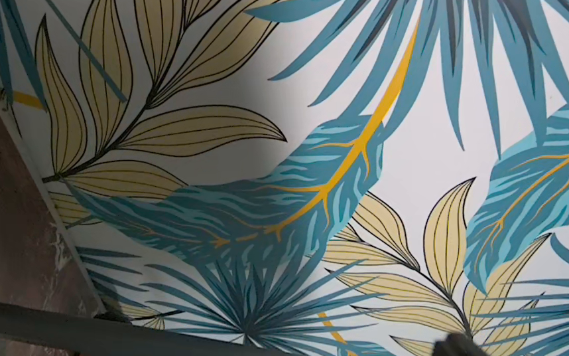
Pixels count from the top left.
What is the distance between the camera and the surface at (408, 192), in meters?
roughly 0.631m

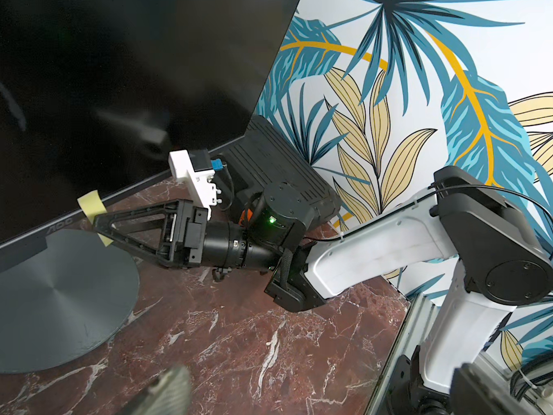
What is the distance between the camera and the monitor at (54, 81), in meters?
roughly 0.220m

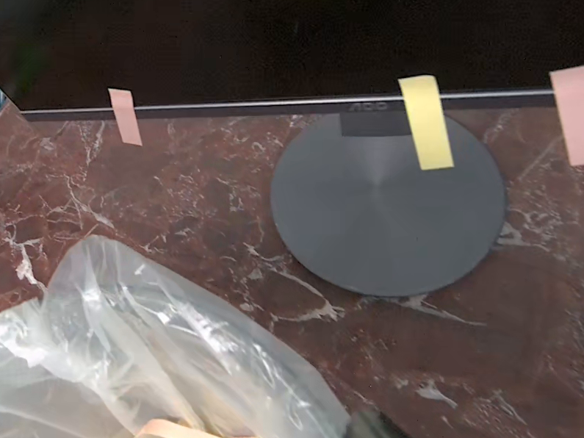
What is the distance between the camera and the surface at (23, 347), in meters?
roughly 0.218m

